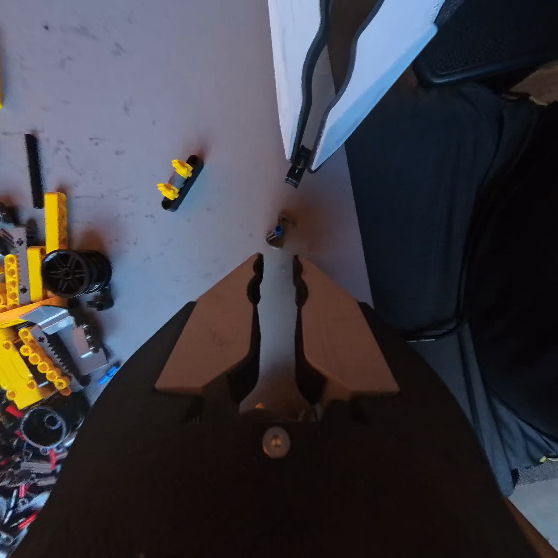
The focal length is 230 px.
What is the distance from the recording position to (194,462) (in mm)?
47

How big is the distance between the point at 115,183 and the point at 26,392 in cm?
16.0

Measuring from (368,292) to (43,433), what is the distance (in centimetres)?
24.5

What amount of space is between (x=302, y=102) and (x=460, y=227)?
0.715 feet

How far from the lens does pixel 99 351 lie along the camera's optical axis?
16.7cm

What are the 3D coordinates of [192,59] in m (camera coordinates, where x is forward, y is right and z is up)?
(0.150, -0.055, 0.140)

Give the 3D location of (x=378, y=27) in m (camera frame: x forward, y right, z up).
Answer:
(0.083, 0.036, 0.090)

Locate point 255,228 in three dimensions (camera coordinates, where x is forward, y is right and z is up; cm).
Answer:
(16.0, -1.6, 3.5)

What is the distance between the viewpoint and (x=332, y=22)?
0.155 metres

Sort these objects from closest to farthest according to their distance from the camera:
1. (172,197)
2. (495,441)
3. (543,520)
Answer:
(172,197) → (495,441) → (543,520)

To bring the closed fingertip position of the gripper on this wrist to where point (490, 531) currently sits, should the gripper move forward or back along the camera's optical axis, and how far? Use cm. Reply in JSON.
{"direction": "back", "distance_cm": 11.2}

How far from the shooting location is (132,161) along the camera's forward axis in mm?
157

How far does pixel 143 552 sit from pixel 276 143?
178 millimetres

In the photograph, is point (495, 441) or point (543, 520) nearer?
point (495, 441)

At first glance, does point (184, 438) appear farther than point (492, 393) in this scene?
No

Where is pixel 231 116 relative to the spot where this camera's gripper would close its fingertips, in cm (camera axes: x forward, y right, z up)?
(0.1, -3.1, 9.1)

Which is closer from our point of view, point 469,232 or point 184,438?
point 184,438

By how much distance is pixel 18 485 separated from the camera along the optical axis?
174 millimetres

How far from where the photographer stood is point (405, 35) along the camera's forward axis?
0.083 meters

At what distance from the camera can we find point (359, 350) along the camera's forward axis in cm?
7.5

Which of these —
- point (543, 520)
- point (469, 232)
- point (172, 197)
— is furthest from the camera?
point (543, 520)

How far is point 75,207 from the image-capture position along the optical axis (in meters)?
0.160

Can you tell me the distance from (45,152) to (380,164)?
0.273 meters

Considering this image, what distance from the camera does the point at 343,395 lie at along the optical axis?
64mm

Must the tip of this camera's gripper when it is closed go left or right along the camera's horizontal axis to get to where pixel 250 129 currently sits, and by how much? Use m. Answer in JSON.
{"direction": "left", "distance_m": 0.019}

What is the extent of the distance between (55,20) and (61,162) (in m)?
0.086

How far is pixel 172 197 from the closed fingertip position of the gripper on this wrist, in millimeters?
76
